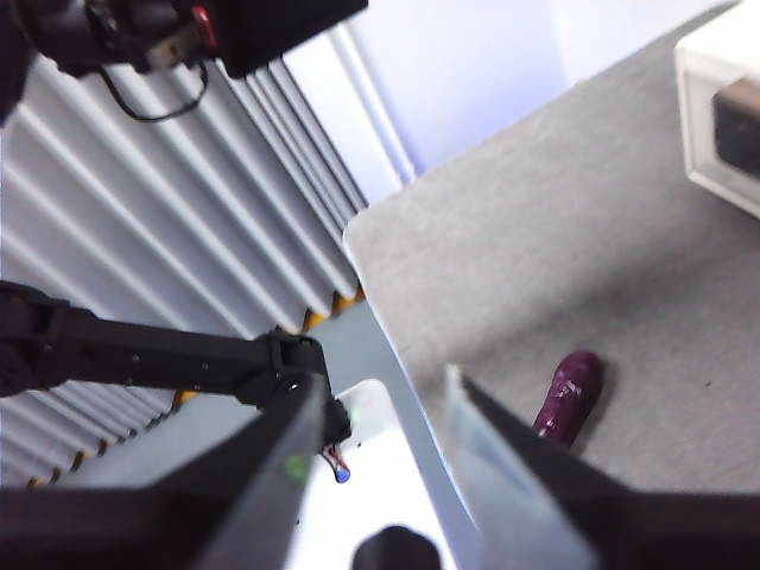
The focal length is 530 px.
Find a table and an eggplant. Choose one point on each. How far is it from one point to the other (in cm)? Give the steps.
Table: at (558, 249), depth ≈ 68.1 cm
Eggplant: at (570, 396), depth ≈ 51.0 cm
Difference across the image ≈ 15.6 cm
Depth difference = 68.1 - 51.0 = 17.1 cm
Distance = √(difference across the image² + depth difference²) = √(15.6² + 17.1²) = 23.1 cm
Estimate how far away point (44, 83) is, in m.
1.270
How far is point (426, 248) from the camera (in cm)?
78.7
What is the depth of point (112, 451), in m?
1.931
